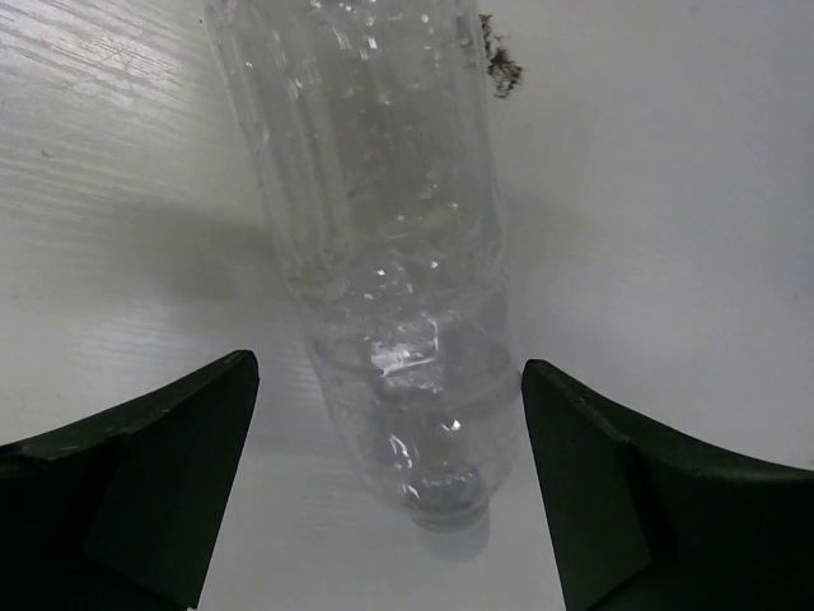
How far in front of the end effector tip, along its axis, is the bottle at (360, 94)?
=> 0.069m forward.
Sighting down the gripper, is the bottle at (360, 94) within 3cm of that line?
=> nope
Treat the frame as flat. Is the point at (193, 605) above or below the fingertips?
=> Below.
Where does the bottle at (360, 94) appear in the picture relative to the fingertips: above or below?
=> Above.
